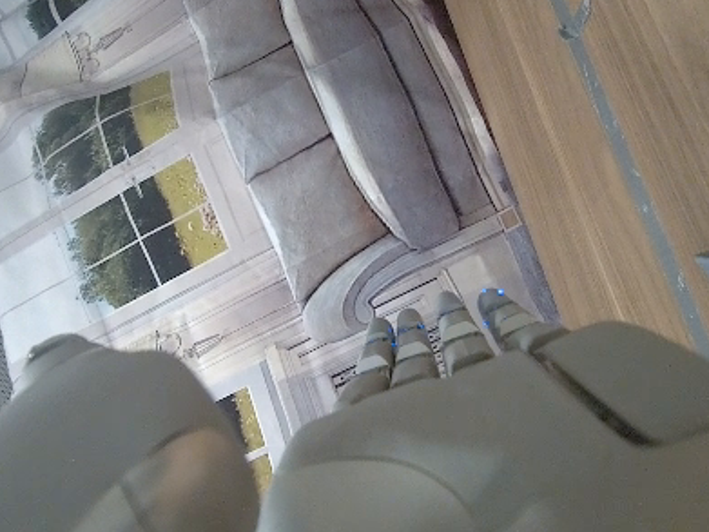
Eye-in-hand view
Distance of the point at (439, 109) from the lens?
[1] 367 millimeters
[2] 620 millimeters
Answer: [2]
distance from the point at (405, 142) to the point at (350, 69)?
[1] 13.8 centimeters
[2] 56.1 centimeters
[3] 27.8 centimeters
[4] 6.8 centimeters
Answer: [1]
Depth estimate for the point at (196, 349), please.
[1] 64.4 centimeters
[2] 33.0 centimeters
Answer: [1]
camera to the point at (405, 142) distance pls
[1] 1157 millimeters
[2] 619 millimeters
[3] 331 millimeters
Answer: [2]
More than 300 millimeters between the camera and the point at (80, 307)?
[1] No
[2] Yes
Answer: [2]
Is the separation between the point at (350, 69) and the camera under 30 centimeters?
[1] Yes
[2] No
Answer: [2]
